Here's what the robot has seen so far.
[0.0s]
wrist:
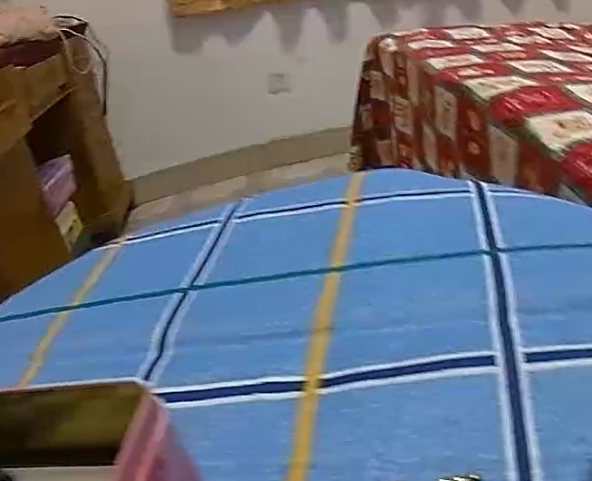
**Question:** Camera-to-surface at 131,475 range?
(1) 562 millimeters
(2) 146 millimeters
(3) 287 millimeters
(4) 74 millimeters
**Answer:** (2)

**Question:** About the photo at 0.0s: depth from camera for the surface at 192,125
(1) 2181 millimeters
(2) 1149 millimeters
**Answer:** (1)

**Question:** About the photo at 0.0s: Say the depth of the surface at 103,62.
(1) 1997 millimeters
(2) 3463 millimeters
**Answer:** (1)

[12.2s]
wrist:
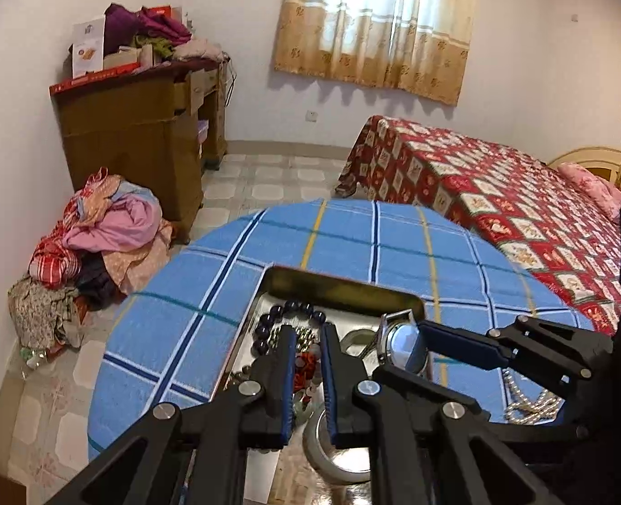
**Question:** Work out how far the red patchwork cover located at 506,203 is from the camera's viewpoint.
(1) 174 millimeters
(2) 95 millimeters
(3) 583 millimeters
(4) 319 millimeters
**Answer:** (3)

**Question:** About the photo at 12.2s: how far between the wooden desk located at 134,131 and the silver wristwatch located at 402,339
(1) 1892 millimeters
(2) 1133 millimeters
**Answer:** (2)

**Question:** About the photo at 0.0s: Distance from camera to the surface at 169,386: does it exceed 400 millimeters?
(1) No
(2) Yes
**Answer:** (1)

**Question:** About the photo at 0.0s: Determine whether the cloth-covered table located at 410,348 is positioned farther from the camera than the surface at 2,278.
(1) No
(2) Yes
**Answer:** (1)

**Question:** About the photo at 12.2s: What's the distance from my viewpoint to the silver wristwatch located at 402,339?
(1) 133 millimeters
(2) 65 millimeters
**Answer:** (1)

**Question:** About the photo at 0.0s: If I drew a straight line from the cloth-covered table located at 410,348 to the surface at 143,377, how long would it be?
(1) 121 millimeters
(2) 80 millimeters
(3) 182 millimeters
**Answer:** (1)

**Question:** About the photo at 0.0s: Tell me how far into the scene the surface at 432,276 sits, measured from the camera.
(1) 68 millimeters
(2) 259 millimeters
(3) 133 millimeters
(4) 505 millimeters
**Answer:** (2)

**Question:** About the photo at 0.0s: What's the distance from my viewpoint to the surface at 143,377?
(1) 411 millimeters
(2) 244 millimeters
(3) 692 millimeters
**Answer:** (2)

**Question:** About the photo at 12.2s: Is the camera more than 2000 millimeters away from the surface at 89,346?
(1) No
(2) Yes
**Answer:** (1)

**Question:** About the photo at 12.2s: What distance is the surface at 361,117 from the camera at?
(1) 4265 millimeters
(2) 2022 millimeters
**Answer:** (2)

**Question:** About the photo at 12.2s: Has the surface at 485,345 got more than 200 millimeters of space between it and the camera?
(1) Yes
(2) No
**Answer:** (2)

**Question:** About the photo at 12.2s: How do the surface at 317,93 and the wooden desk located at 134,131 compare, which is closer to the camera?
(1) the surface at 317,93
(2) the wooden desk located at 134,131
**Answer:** (2)

